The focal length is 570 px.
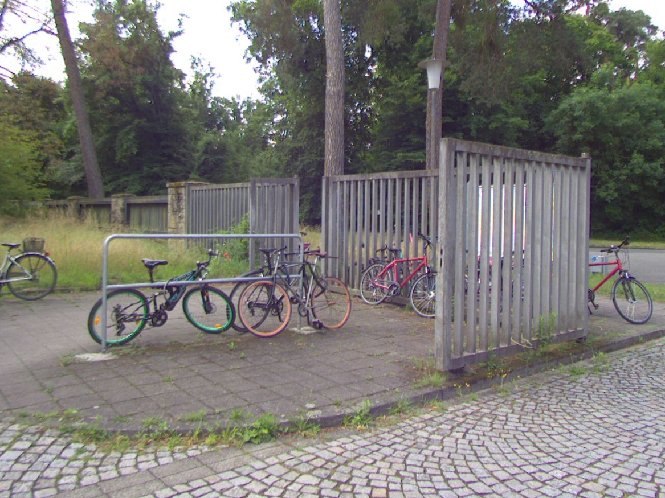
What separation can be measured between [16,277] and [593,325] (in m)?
8.53

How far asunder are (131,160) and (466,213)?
44952 mm

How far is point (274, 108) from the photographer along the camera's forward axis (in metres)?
66.2

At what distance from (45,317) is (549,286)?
6279 mm

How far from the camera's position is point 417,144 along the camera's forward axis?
125 ft

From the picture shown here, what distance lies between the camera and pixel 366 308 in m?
8.96

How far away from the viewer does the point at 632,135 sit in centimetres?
4451

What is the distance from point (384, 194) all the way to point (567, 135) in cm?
3405

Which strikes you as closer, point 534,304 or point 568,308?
point 534,304

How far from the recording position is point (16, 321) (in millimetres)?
7062

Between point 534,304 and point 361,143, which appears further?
point 361,143

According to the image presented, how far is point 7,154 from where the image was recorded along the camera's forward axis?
77.2 feet

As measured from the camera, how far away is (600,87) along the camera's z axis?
3848 cm

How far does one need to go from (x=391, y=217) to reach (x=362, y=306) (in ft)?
5.06

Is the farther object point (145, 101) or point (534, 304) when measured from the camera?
point (145, 101)

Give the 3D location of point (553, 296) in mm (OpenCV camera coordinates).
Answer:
(2496, 519, 6465)

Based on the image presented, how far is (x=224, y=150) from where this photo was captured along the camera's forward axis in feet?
149

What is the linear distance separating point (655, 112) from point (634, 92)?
306 cm

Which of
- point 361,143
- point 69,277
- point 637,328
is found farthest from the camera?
point 361,143

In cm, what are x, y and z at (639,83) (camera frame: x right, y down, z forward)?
(2045, -1060, 3753)

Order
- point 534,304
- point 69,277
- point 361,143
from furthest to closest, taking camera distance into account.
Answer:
point 361,143 > point 69,277 > point 534,304

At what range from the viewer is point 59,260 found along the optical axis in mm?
10348

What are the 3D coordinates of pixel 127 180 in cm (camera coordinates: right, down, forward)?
(-1729, -556, 4724)
